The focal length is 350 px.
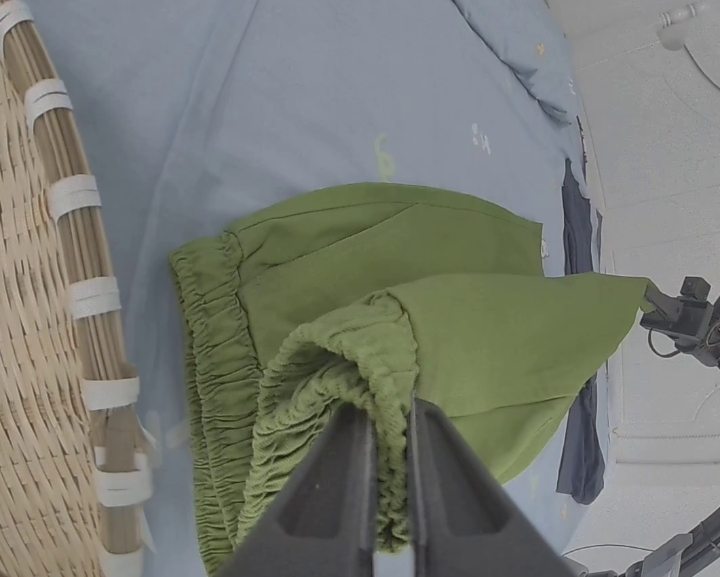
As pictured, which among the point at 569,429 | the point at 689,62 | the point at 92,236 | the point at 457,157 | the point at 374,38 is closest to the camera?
the point at 92,236

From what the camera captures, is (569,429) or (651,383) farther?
(651,383)

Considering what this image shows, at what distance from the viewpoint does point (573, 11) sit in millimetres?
1010

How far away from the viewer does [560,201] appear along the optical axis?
639 mm

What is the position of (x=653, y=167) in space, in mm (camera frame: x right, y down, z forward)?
(865, -321, 789)

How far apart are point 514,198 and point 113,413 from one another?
495 millimetres

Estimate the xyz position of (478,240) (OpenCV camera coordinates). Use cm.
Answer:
(12.0, -4.6, 34.2)

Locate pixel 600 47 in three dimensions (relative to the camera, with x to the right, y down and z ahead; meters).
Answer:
(0.862, -0.831, 0.893)

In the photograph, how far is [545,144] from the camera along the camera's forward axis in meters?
0.624

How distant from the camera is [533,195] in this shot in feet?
1.699

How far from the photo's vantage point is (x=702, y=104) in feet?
2.168

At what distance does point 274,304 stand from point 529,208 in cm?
45.6

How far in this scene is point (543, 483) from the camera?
1.521 ft

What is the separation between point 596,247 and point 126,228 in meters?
1.044

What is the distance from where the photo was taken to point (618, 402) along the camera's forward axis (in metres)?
0.832

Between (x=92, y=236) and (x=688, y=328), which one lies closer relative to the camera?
(x=92, y=236)

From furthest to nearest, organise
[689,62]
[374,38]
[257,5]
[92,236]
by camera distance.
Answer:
[689,62], [374,38], [257,5], [92,236]

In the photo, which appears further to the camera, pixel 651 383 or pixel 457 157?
pixel 651 383

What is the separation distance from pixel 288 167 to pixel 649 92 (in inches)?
48.62

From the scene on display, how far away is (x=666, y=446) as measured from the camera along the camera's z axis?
0.719m

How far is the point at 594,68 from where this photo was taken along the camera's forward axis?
35.90 inches

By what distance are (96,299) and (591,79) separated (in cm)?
140.6

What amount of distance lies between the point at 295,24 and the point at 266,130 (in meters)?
0.095
